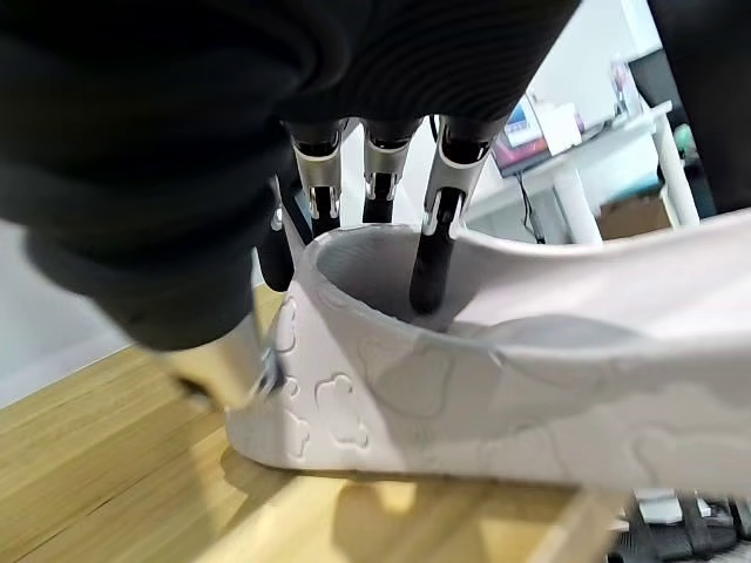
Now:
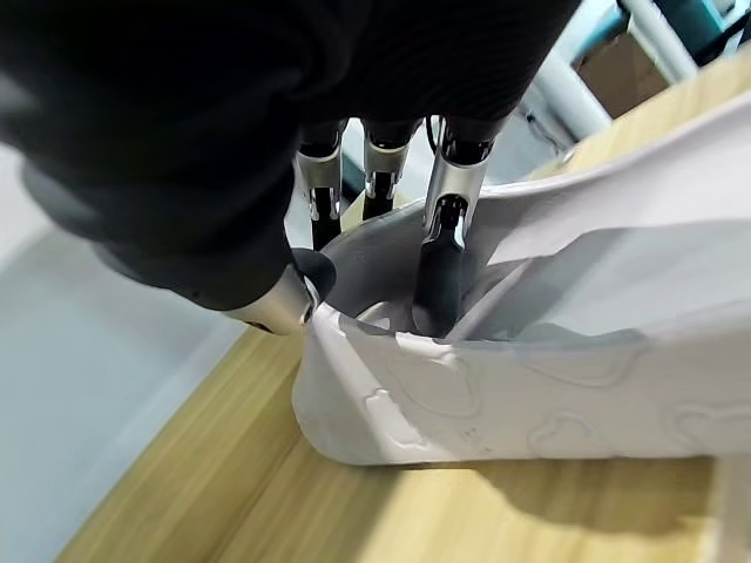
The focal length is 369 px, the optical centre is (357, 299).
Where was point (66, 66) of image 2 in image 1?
on the gripper
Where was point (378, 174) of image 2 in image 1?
on the gripper
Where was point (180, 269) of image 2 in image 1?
on the gripper
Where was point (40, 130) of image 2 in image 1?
on the gripper
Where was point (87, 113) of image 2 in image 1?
on the gripper
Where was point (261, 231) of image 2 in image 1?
on the gripper
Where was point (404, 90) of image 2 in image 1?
on the gripper
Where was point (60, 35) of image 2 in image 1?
on the gripper
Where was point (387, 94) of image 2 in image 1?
on the gripper
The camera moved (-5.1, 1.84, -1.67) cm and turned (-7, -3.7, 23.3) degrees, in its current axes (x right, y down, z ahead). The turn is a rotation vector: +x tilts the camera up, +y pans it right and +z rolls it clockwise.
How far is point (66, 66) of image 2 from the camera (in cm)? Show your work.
In image 1: it moves with the camera, so can't triangulate
Depth ≈ 4.0 cm
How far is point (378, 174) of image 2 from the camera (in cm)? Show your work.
In image 1: it moves with the camera, so can't triangulate
Depth ≈ 15.1 cm
